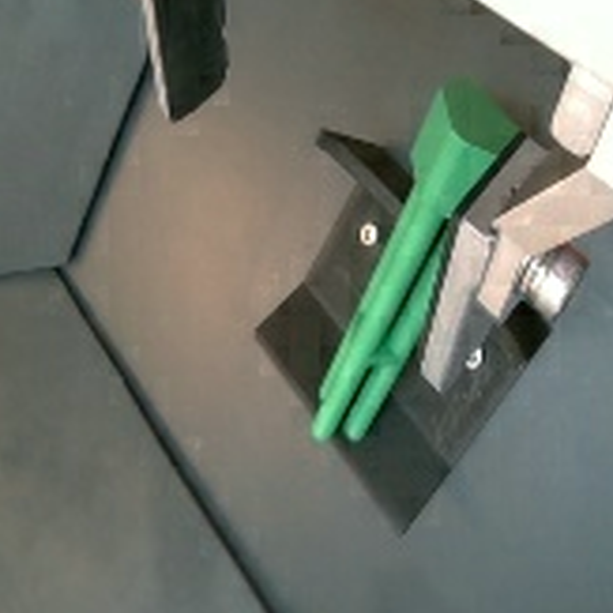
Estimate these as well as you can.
the point at (302,441) depth (from camera) (cm) = 37.9
camera range to the point at (73,99) (cm) = 41.5
the point at (411,114) camera distance (cm) = 33.0
measured depth of the point at (58,114) (cm) = 41.9
